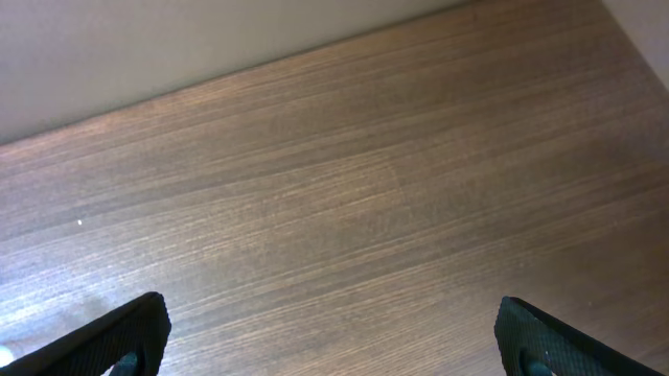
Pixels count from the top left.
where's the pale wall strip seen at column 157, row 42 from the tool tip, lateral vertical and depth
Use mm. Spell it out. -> one hundred fifty-nine millimetres to the left / sixty-four millimetres up / two hundred fifty-eight millimetres forward
